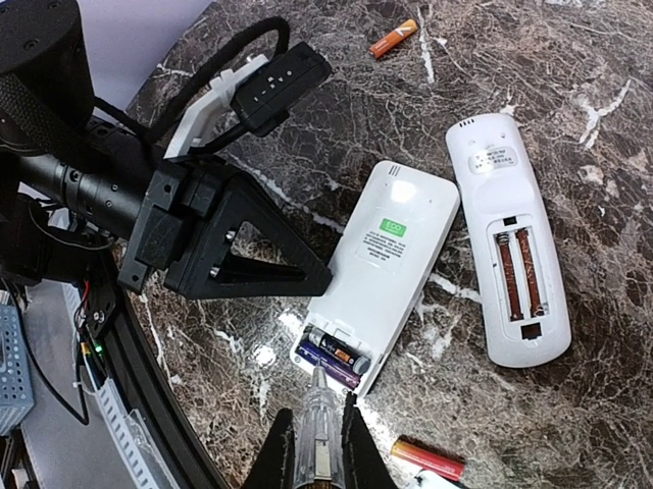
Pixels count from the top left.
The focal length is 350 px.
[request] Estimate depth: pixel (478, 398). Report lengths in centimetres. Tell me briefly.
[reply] Somewhere near 16.4 cm.
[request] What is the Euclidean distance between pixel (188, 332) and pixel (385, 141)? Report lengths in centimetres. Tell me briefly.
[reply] Just about 21.4 cm.
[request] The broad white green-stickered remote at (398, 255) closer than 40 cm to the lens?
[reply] Yes.
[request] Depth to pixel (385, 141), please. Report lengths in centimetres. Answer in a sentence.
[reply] I'd estimate 22.5 cm.
